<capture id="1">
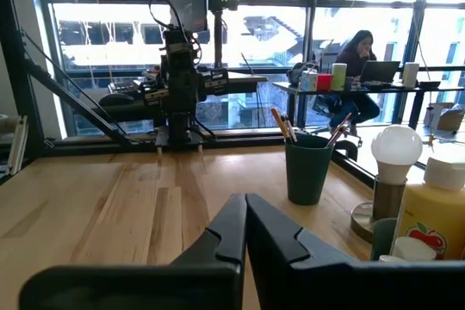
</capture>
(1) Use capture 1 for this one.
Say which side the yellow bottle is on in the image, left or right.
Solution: right
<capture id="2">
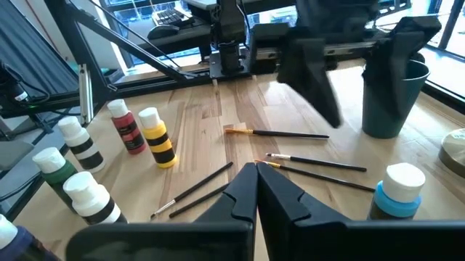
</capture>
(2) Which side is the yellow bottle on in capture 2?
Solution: left
